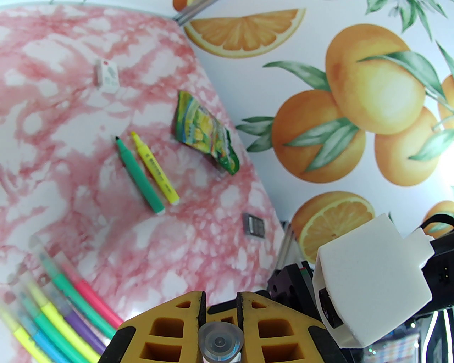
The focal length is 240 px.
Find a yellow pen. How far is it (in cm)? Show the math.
Location: (155, 169)
Edge pixels: (131, 131), (176, 204)
Apparent size = √((176 - 131)² + (204 - 131)²) = 86 px
Real size ≈ 12.2 cm
Distance = focal length · real size / apparent size = 240 · 12.2 / 86 = 34.0 cm
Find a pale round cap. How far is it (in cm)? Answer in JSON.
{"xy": [220, 342], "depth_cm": 5.7}
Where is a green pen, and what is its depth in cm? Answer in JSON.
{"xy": [140, 177], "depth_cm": 30.5}
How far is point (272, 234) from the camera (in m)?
0.612
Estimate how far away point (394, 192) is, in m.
0.566
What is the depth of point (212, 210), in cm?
43.4
